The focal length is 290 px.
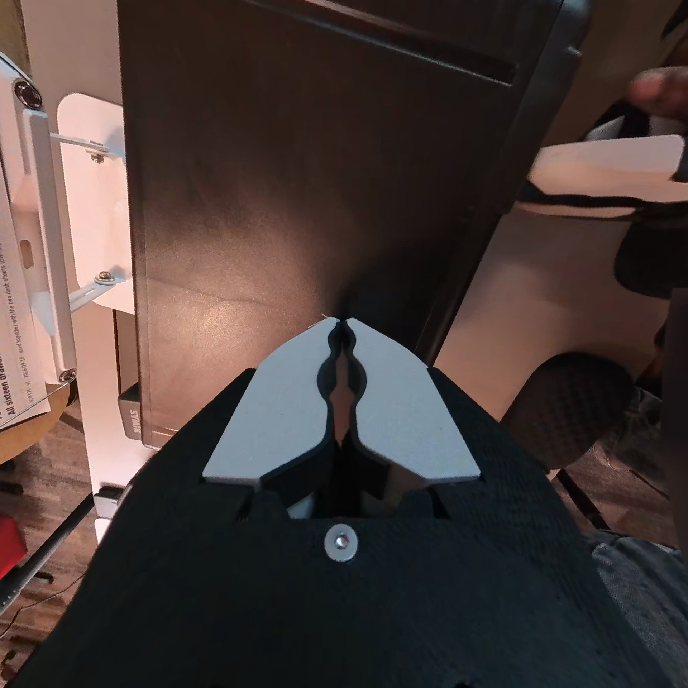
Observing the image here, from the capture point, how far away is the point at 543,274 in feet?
1.09

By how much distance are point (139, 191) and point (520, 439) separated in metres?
0.49

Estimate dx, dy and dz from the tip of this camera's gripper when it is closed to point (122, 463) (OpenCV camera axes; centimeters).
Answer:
(-39.2, 22.2, 36.7)

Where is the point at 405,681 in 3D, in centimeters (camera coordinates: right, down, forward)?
(0.8, 4.3, 3.6)

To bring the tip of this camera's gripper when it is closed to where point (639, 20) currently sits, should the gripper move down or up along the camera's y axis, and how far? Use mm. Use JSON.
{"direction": "up", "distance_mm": 263}

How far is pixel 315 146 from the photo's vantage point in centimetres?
11.4

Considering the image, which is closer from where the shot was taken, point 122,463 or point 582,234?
point 582,234

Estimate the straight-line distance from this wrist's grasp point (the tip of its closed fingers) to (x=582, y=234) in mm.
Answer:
329

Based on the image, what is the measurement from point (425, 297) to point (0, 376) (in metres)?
0.30

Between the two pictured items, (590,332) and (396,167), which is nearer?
(396,167)

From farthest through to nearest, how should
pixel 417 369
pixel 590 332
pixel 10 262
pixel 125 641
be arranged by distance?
pixel 590 332 > pixel 10 262 > pixel 417 369 > pixel 125 641

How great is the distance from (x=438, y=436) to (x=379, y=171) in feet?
0.34

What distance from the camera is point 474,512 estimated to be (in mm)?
57

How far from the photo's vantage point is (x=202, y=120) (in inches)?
4.45

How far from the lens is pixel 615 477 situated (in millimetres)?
1372

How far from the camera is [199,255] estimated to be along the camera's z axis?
0.14 metres

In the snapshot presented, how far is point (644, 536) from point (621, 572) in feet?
5.97

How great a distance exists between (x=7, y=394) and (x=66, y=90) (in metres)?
0.30

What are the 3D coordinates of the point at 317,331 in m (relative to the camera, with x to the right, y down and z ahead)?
(-0.011, -0.005, 0.114)

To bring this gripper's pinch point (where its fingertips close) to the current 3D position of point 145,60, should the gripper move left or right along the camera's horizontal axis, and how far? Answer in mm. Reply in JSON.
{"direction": "left", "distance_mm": 73}

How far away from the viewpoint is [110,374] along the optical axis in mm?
432

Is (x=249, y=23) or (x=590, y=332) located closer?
(x=249, y=23)

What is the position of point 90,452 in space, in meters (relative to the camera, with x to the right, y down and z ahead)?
(-0.444, 0.190, 0.505)

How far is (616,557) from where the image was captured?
1.247 feet

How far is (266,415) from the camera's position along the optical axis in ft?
0.26

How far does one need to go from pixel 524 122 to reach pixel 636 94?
2.20 inches

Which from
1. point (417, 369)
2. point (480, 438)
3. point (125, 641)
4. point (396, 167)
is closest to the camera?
point (125, 641)
